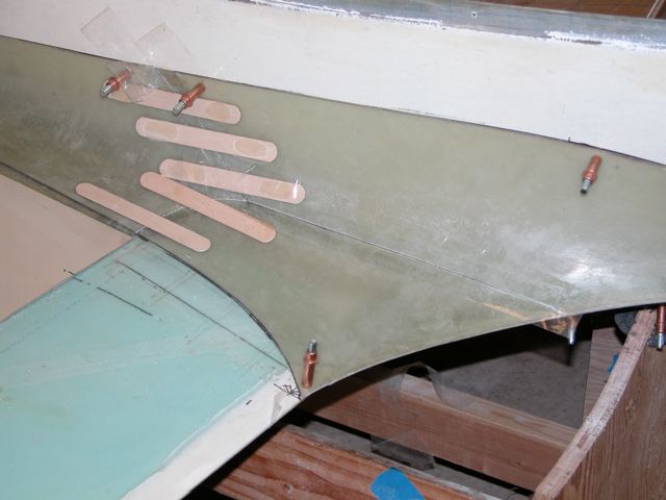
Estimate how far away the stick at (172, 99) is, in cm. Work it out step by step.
Endpoints: (115, 91), (241, 117)
True size ~ 11.7 cm
Size in pixels = sqrt((241 - 115)**2 + (117 - 91)**2) = 129 px
Focal length ~ 1590 px
Depth = focal length * true size / size in pixels = 1590 * 11.7 / 129 = 144.2 cm
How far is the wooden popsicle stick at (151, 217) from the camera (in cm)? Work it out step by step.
Endpoints: (76, 185), (209, 248)
True size ~ 13.2 cm
Size in pixels = sqrt((209 - 76)**2 + (248 - 185)**2) = 147 px
Depth = focal length * true size / size in pixels = 1590 * 13.2 / 147 = 142.8 cm
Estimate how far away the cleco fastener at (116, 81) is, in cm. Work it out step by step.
Endpoints: (100, 91), (131, 72)
True size ~ 3.3 cm
Size in pixels = sqrt((131 - 100)**2 + (91 - 72)**2) = 36 px
Depth = focal length * true size / size in pixels = 1590 * 3.3 / 36 = 145.8 cm
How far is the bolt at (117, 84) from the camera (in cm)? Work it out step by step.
Endpoints: (100, 91), (131, 72)
True size ~ 3.3 cm
Size in pixels = sqrt((131 - 100)**2 + (91 - 72)**2) = 36 px
Depth = focal length * true size / size in pixels = 1590 * 3.3 / 36 = 145.8 cm
